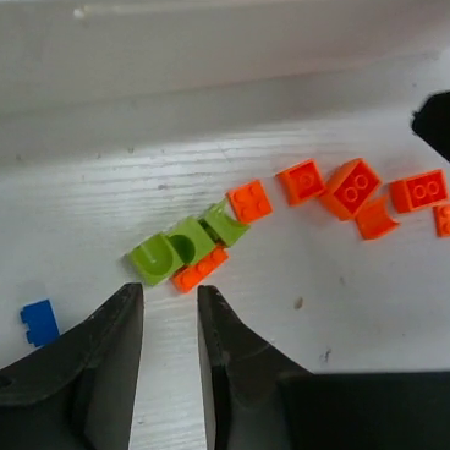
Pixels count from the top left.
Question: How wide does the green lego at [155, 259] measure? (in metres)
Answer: 0.016 metres

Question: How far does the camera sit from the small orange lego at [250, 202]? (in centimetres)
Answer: 20.7 centimetres

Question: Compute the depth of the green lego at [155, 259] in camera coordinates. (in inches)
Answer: 7.3 inches

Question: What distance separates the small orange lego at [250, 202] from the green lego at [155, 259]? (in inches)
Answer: 2.0 inches

